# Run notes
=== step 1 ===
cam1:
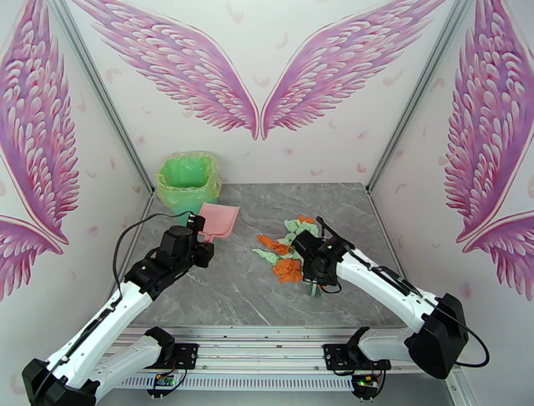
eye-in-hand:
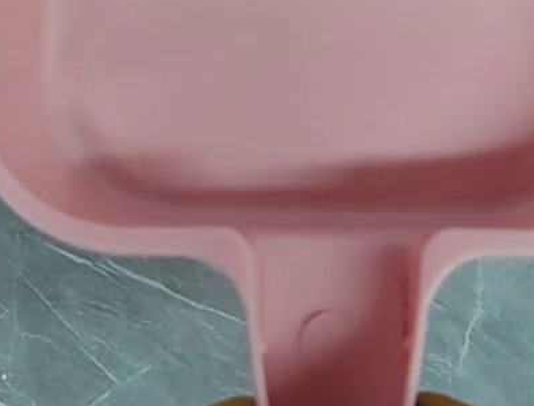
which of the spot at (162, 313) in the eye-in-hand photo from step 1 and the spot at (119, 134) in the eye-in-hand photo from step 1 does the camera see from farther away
The spot at (162, 313) in the eye-in-hand photo from step 1.
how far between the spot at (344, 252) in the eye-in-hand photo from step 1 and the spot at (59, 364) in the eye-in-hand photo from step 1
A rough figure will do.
Approx. 260 mm.
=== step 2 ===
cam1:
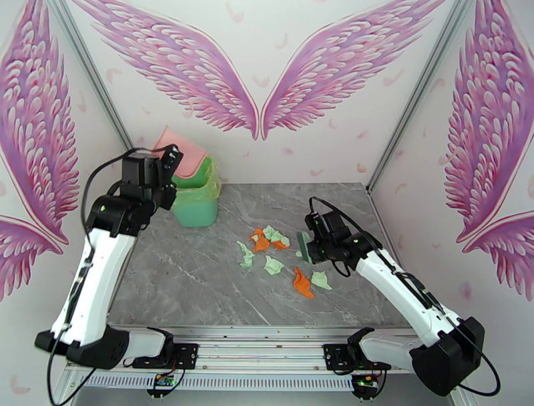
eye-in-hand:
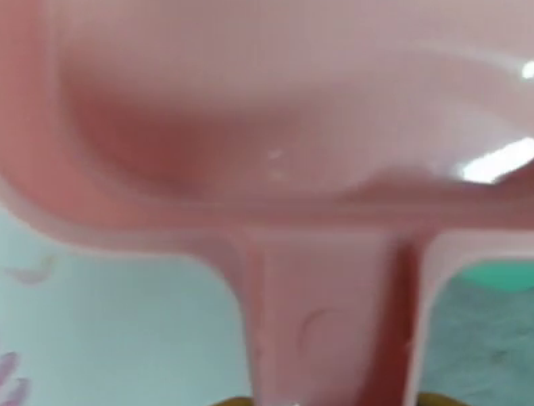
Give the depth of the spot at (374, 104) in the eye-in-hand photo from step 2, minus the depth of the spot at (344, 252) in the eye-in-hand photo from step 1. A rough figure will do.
32 mm.
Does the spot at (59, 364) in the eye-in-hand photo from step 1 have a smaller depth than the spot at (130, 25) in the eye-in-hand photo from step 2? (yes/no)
No.
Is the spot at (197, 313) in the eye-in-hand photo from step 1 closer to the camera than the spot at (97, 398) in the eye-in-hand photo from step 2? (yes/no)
Yes.
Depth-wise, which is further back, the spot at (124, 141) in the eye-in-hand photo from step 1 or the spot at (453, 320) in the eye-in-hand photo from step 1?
The spot at (453, 320) in the eye-in-hand photo from step 1.
